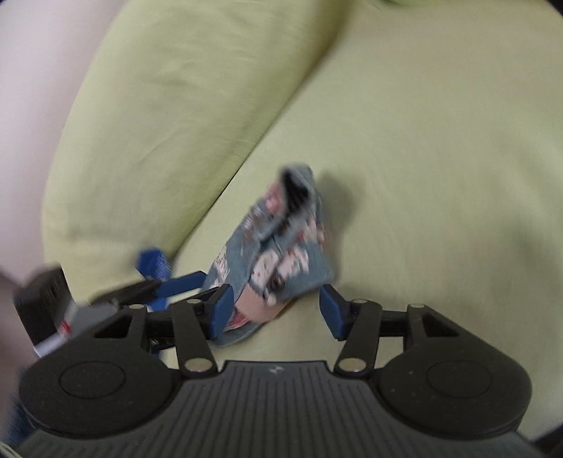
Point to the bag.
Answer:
(278, 243)

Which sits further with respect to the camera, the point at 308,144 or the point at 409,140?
the point at 308,144

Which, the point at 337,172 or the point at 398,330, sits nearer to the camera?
the point at 398,330

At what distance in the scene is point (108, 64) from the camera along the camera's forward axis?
38.5 centimetres

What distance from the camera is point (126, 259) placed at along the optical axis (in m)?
0.704

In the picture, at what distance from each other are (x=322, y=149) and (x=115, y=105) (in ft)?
1.519

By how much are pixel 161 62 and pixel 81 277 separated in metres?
0.745

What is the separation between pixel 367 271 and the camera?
14.7 centimetres

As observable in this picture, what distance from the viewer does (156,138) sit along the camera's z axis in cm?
48.6

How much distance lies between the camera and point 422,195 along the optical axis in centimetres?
13.5

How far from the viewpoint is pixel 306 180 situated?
0.569 feet

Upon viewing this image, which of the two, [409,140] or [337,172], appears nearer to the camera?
[409,140]

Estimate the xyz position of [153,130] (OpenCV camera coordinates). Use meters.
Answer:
(-0.249, -0.201, 0.475)

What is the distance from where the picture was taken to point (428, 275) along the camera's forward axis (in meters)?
0.113

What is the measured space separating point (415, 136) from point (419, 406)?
16.6cm

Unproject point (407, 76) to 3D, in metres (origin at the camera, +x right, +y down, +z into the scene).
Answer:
(0.120, -0.136, 0.187)

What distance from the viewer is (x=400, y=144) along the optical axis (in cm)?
16.4

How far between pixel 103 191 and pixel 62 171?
14.7cm
